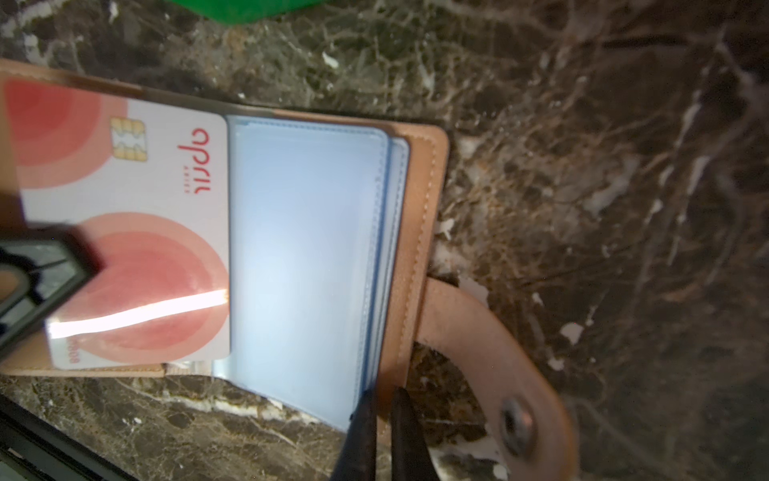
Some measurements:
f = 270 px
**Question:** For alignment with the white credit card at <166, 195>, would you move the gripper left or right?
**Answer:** With the gripper as reference, the white credit card at <166, 195> sits to the left.

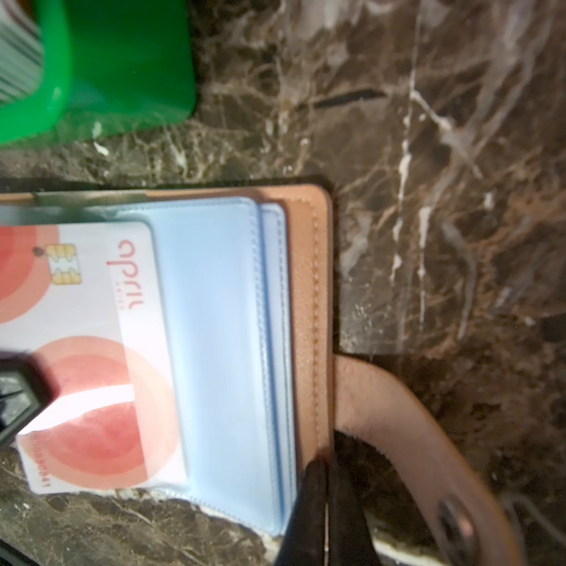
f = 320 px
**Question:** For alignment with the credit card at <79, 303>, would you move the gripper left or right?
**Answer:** With the gripper as reference, the credit card at <79, 303> sits to the left.

